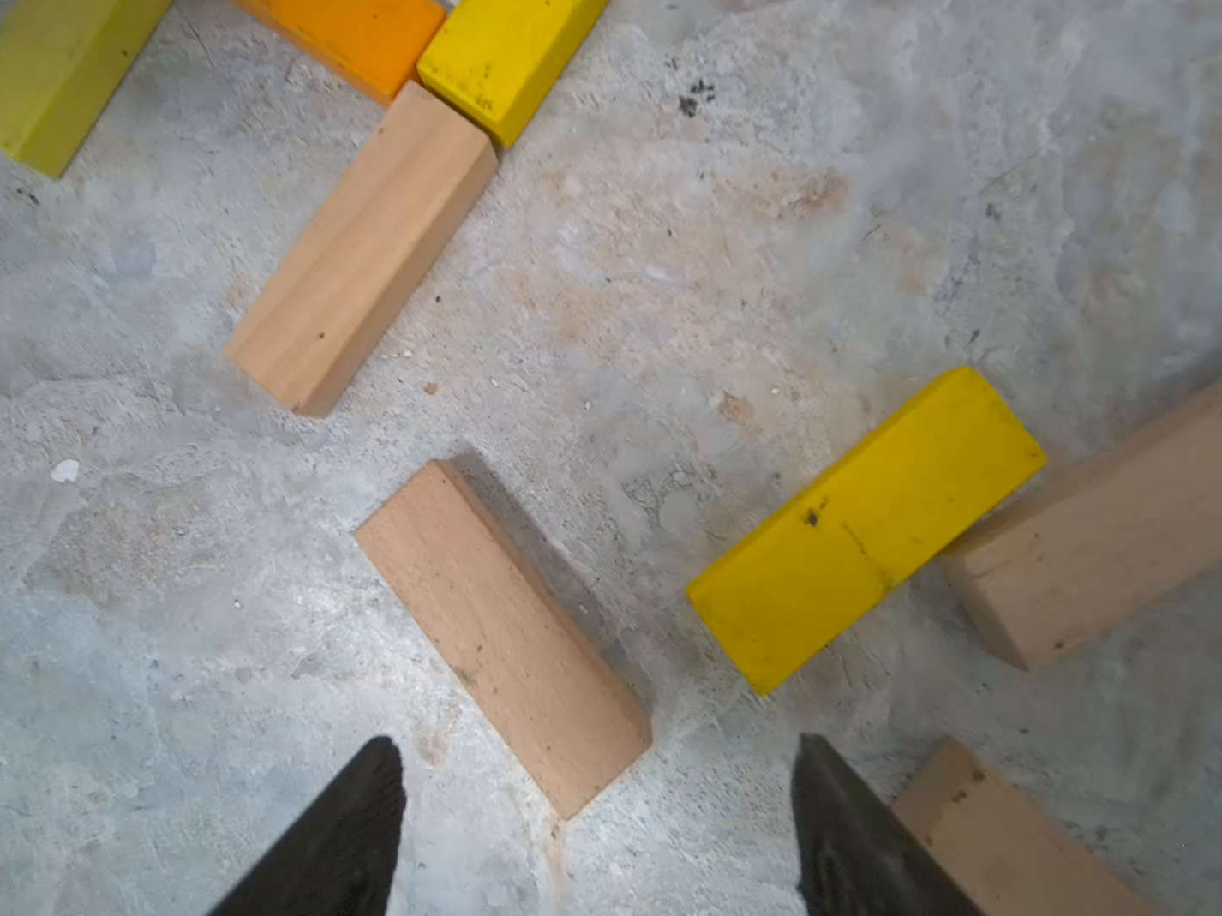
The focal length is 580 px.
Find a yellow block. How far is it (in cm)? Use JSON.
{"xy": [940, 463], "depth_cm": 14.4}
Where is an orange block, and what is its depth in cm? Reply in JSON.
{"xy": [346, 10], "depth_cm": 16.9}
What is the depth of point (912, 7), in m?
0.171
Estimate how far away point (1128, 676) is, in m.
0.152
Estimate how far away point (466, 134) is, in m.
0.164
